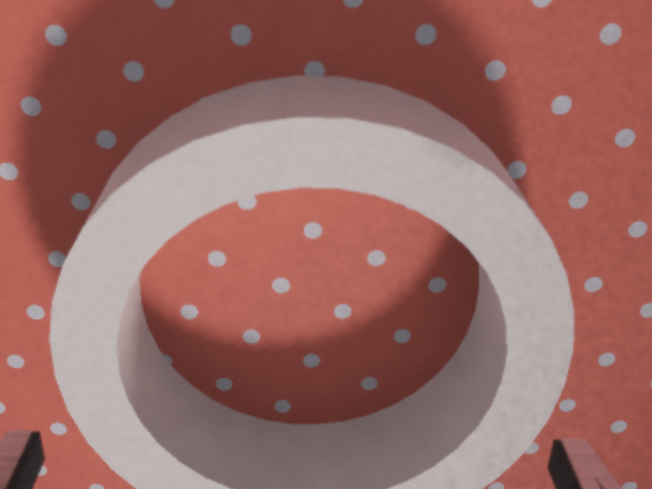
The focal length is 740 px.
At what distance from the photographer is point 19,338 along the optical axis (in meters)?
0.169

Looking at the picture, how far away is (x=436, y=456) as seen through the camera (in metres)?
0.161

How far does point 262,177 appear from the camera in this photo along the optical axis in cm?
12.5

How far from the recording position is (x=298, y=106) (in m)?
0.125

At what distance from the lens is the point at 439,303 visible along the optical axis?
0.553 feet

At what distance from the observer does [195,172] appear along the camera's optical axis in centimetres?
12.4

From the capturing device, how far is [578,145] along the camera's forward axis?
15.1 cm

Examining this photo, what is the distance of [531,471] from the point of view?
19.5cm

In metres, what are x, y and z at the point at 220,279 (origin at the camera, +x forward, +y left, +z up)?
(0.163, 0.023, -0.008)

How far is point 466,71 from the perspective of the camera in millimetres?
142
